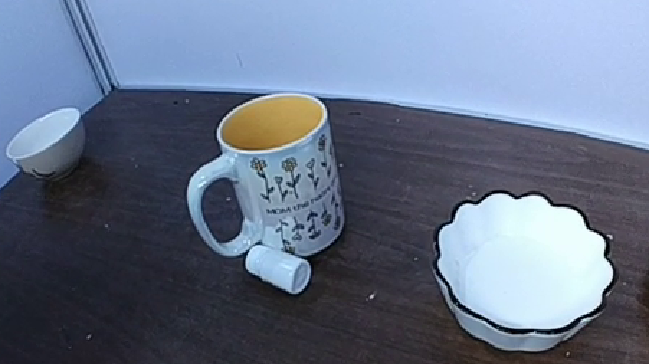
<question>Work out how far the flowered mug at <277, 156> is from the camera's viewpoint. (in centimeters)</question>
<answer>34.4 cm</answer>
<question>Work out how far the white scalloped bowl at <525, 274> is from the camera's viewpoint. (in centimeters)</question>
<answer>36.2 cm</answer>
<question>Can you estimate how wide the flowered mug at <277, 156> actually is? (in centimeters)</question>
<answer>11.3 cm</answer>
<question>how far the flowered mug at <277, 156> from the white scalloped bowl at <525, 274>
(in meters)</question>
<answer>0.214 m</answer>
